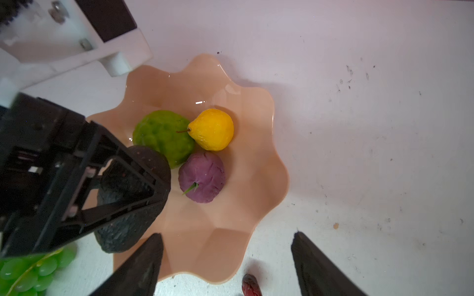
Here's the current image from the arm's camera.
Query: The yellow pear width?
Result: roughly 4.9 cm
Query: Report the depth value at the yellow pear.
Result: roughly 19.3 cm
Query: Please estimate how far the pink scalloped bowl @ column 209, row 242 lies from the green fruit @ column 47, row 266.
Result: roughly 20.3 cm
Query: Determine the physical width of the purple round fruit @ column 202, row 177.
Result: roughly 5.1 cm
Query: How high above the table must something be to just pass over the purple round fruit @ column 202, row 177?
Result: roughly 6.1 cm
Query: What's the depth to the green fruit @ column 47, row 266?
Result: roughly 20.2 cm
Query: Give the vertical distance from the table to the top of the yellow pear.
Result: roughly 6.7 cm
